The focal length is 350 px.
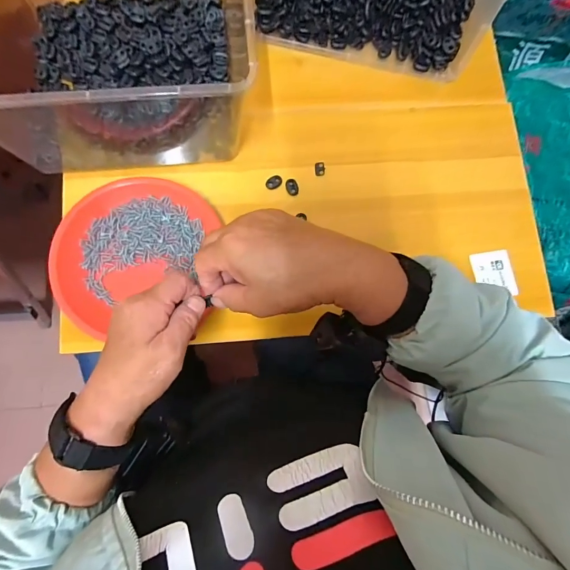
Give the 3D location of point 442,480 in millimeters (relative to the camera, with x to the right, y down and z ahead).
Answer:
(88, 111, 198)

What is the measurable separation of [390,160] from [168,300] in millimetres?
349

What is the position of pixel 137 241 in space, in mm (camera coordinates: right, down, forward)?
(-180, -51, 416)

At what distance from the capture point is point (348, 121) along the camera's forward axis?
0.49 meters

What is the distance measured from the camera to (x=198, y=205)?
1.404 ft

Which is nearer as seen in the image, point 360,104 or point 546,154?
point 360,104

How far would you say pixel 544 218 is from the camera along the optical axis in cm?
75.0

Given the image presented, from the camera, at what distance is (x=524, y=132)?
2.468ft

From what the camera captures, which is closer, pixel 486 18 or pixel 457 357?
pixel 457 357

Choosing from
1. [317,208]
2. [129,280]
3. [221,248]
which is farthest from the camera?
[317,208]

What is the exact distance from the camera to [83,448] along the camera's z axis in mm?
239

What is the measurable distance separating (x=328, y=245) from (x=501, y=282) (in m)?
0.32

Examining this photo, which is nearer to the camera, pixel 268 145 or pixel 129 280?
pixel 129 280

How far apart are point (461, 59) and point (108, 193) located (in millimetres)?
478

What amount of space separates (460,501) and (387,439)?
5.6 cm

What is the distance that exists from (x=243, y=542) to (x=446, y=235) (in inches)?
16.29

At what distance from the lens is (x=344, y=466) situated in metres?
0.21

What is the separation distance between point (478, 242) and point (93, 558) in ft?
1.64

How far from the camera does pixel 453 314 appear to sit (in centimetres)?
26.3

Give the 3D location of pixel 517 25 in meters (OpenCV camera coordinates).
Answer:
(0.425, -0.478, 0.712)

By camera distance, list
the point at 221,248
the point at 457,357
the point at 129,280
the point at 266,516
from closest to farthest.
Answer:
the point at 266,516
the point at 221,248
the point at 457,357
the point at 129,280

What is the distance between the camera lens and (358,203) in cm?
46.4

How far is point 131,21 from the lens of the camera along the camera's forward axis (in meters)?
0.47
